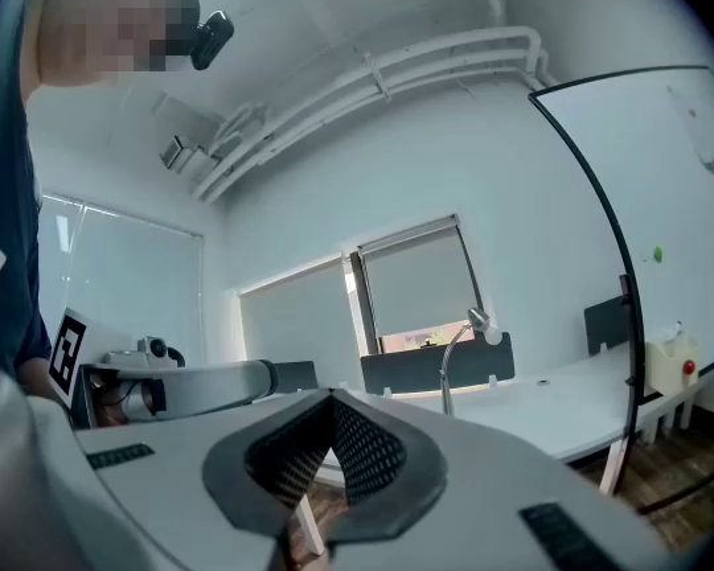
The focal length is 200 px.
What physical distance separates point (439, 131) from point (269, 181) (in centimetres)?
162.2

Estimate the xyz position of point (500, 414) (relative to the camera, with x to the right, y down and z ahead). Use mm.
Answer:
(600, 515, 643)

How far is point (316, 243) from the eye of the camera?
4.808 ft

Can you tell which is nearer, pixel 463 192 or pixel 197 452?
pixel 197 452

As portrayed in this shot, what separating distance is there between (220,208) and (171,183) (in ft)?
2.054

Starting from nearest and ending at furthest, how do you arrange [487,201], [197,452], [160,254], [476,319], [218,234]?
[197,452] → [476,319] → [487,201] → [160,254] → [218,234]

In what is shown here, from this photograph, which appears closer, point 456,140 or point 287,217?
point 456,140

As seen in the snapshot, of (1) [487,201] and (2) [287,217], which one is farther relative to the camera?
(2) [287,217]

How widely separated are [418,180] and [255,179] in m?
1.756

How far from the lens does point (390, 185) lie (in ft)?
4.263

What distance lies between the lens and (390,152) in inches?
52.55

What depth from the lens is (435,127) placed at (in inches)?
48.08

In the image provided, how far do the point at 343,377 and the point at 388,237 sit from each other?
3.547 ft

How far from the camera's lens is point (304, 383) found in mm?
1279

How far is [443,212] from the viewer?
1228 mm

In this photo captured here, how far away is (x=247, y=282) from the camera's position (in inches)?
69.36

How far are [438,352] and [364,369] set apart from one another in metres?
0.431

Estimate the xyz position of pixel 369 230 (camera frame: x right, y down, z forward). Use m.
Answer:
(0.086, -0.366, 1.314)

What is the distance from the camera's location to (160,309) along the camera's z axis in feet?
4.132

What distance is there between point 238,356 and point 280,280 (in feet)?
3.085

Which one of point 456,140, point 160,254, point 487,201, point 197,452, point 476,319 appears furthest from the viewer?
point 160,254

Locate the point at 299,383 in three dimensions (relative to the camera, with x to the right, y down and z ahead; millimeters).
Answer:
(-403, 706, 1294)

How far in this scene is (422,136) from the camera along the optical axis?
125.4cm
